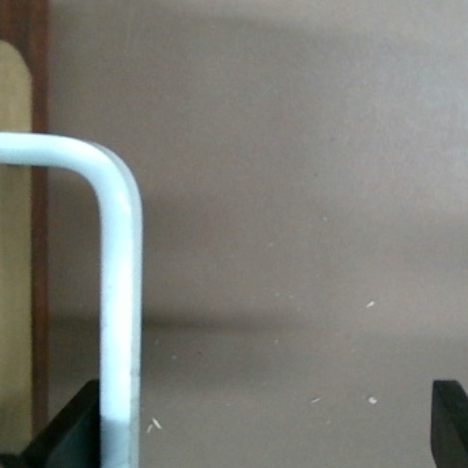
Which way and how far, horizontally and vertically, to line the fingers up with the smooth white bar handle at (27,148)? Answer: The move is 0.051m to the left and 0.079m up.
